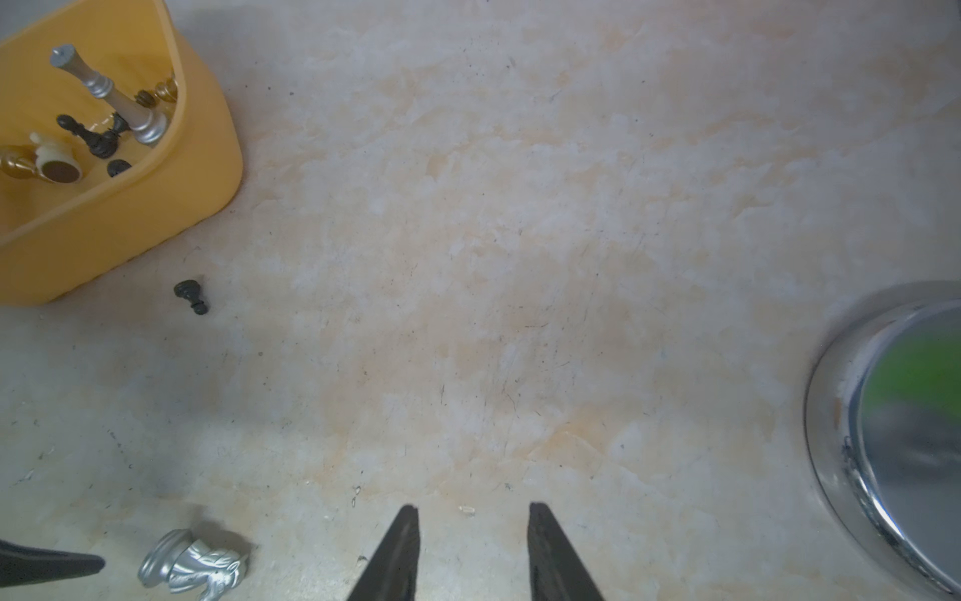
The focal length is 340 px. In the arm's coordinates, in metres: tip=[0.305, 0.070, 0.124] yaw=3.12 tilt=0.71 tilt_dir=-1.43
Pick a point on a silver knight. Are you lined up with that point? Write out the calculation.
Silver knight: at (191, 565)
Going straight down, the gripper lands at: (501, 449)
Gap right in the picture ≈ -0.182 m
Gap up in the picture ≈ -0.062 m
Picture right, in the arm's axes = (cos(yaw), sin(yaw)) = (cos(3.12), sin(3.12)) = (-1.000, 0.022)
Picture up, in the arm's axes = (-sin(yaw), cos(yaw)) = (-0.022, -1.000)
Move = gap right × picture right + gap up × picture up = -0.182 × (-1.000, 0.022) + (-0.062) × (-0.022, -1.000) = (0.183, 0.058) m
Target = tip + move = (0.305, 0.070) + (0.183, 0.058) = (0.488, 0.128) m
Length of the move = √(0.183² + 0.058²) = 0.192 m
Lined up (within 0.02 m)? 0.192 ≥ 0.02, so no
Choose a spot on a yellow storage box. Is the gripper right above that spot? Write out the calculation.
Yellow storage box: at (130, 218)
Going straight down, the gripper lands at: (501, 449)
Gap right in the picture ≈ -0.252 m
Gap up in the picture ≈ 0.139 m
Picture right, in the arm's axes = (cos(yaw), sin(yaw)) = (cos(3.12), sin(3.12)) = (-1.000, 0.022)
Picture up, in the arm's axes = (-sin(yaw), cos(yaw)) = (-0.022, -1.000)
Move = gap right × picture right + gap up × picture up = -0.252 × (-1.000, 0.022) + 0.139 × (-0.022, -1.000) = (0.249, -0.145) m
Target = tip + move = (0.305, 0.070) + (0.249, -0.145) = (0.554, -0.075) m
Length of the move = √(0.249² + (-0.145)²) = 0.288 m
Lined up (within 0.02 m)? 0.288 ≥ 0.02, so no
